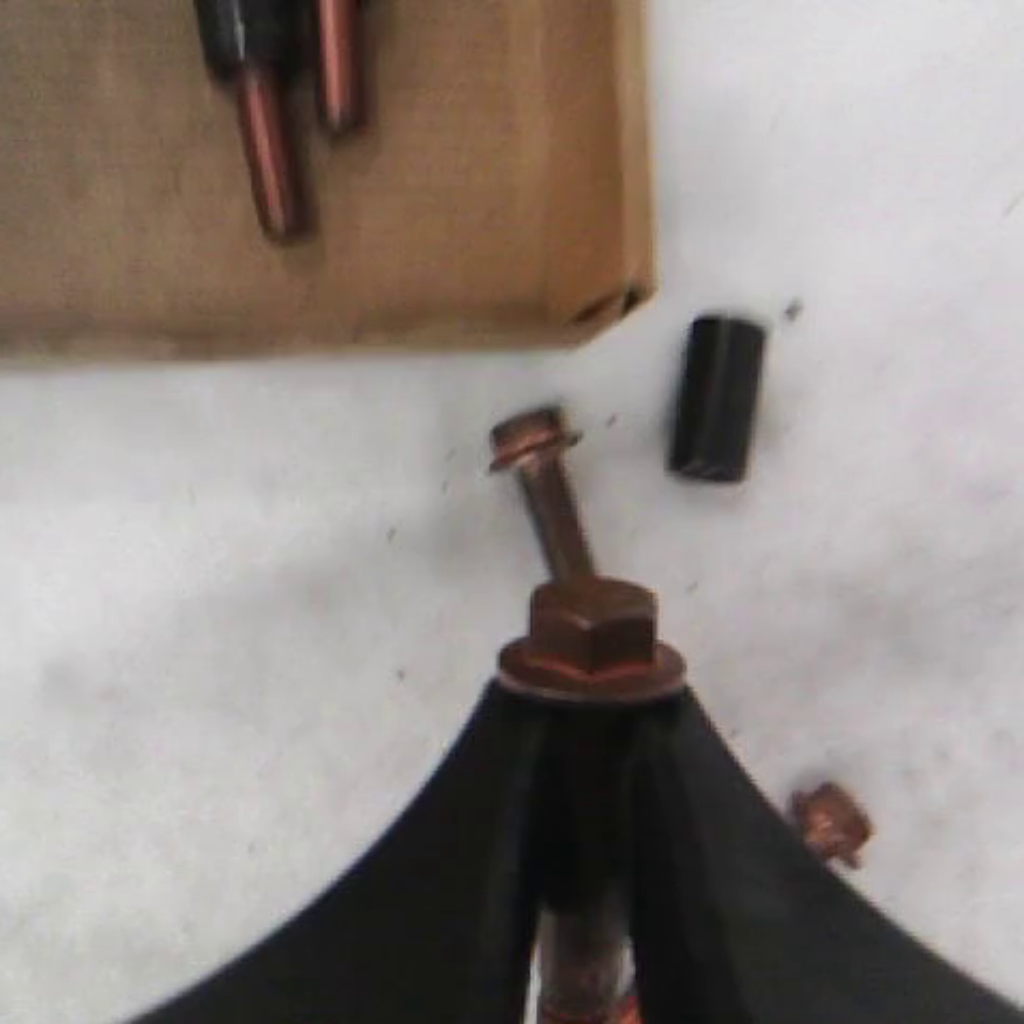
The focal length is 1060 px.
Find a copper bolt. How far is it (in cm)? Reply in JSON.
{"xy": [838, 827], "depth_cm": 26.4}
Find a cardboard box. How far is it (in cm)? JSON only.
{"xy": [74, 209], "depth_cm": 24.3}
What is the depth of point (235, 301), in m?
0.249
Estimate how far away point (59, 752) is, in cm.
23.1
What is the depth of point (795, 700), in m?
0.274
